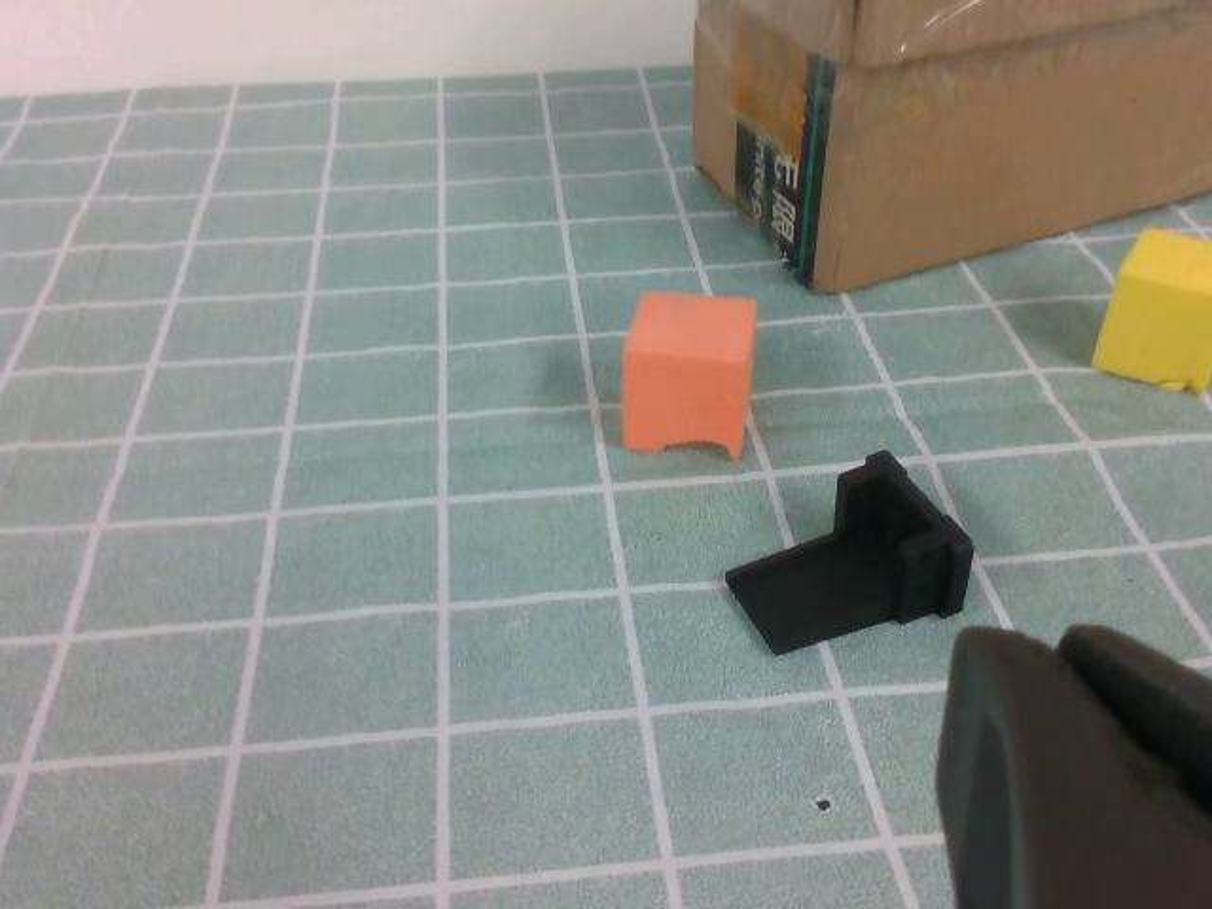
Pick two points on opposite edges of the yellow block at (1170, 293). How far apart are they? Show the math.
Real size ≈ 4.8 cm
Endpoints: (1147, 384), (1185, 235)
Size in pixels = sqrt((1185 - 1147)^2 + (384 - 235)^2) = 154 px
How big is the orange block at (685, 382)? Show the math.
Real size ≈ 4.6 cm
Endpoints: (681, 445), (693, 294)
Size in pixels = sqrt((693 - 681)^2 + (445 - 294)^2) = 151 px
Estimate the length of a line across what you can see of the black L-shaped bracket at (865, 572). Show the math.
Real size ≈ 5.5 cm
Endpoints: (773, 653), (938, 510)
Size in pixels = sqrt((938 - 773)^2 + (653 - 510)^2) = 218 px
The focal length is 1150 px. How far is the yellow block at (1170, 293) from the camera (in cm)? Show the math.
Distance = focal length * real size / size in pixels = 1150 * 4.8 / 154 = 35.8 cm
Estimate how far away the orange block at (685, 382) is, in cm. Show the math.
Distance = focal length * real size / size in pixels = 1150 * 4.6 / 151 = 35.0 cm
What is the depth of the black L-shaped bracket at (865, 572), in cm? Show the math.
Distance = focal length * real size / size in pixels = 1150 * 5.5 / 218 = 29.0 cm
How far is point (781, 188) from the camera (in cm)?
41.4
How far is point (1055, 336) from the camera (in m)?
0.393
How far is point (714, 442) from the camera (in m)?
0.345
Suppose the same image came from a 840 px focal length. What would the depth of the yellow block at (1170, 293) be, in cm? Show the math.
Distance = focal length * real size / size in pixels = 840 * 4.8 / 154 = 26.2 cm
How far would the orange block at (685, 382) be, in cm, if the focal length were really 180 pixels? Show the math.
Distance = focal length * real size / size in pixels = 180 * 4.6 / 151 = 5.5 cm
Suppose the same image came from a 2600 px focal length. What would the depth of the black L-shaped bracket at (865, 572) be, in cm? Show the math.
Distance = focal length * real size / size in pixels = 2600 * 5.5 / 218 = 65.6 cm
